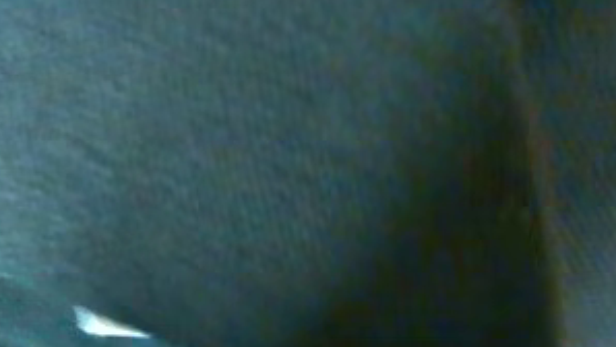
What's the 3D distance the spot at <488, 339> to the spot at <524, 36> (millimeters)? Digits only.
38
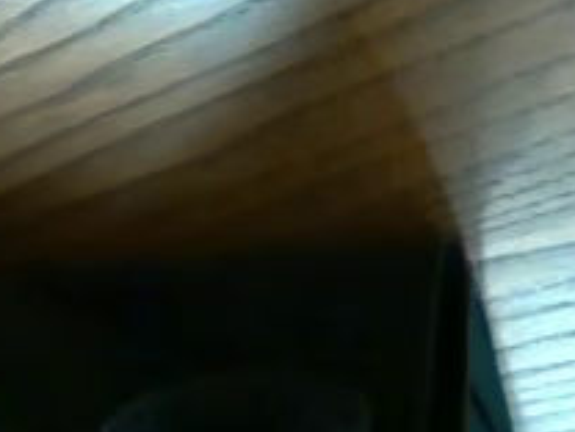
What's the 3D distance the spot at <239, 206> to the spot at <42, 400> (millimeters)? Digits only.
75
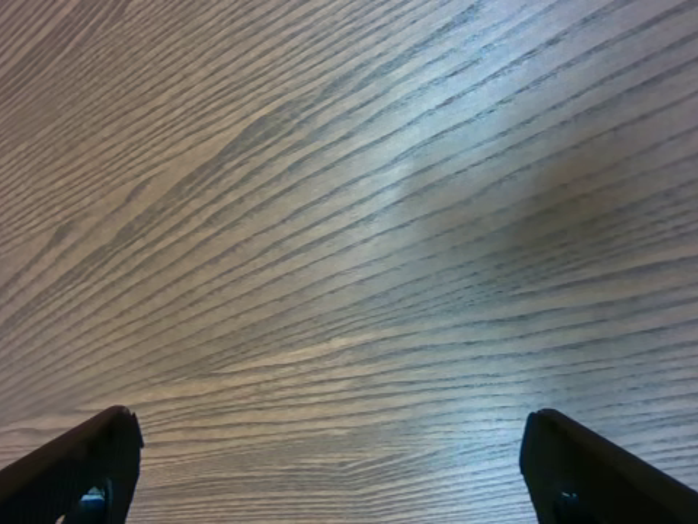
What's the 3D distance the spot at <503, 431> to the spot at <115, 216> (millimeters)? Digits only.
247
